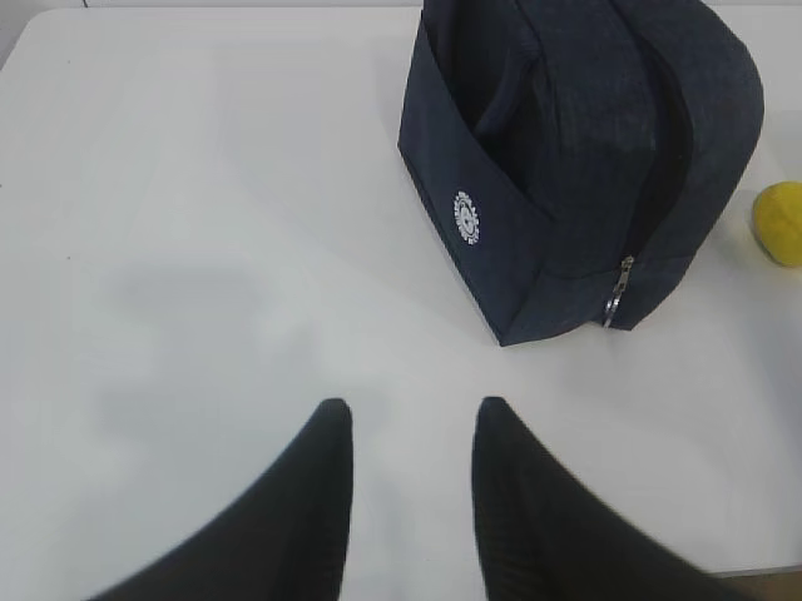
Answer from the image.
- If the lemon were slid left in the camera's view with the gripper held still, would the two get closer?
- yes
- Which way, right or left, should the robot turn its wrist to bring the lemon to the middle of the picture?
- right
